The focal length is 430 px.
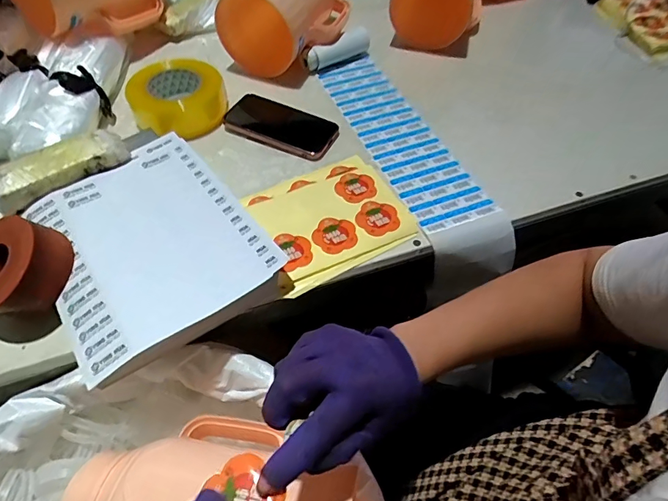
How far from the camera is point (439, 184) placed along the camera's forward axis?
592 mm

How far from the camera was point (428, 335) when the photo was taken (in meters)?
0.389

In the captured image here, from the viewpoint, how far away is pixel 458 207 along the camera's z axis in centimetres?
56.4

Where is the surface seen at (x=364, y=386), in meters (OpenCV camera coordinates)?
(0.022, 0.097, 0.309)

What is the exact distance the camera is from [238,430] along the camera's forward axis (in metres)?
0.467

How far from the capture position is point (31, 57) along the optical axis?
648mm

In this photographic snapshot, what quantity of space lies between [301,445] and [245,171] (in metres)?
0.407

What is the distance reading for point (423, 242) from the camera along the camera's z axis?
0.530 metres

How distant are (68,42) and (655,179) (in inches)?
35.30

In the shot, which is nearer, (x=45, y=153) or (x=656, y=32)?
(x=45, y=153)

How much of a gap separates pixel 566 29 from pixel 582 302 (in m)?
0.676

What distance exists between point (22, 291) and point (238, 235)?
21.5 cm

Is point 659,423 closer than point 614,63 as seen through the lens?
Yes

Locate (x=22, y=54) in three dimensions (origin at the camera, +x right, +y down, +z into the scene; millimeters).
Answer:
(-466, -294, 651)

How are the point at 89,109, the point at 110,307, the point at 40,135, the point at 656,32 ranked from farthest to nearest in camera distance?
the point at 656,32
the point at 89,109
the point at 40,135
the point at 110,307

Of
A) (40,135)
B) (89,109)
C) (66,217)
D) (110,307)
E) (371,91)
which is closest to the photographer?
(110,307)

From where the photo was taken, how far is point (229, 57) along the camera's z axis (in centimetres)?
72.6

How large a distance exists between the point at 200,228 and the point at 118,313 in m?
0.130

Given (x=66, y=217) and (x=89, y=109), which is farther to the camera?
(x=89, y=109)

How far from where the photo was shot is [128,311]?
43.1 centimetres

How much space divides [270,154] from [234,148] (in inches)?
2.20

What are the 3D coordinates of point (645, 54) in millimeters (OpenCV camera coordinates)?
(565, -357, 788)

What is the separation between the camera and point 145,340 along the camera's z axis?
41.1 centimetres
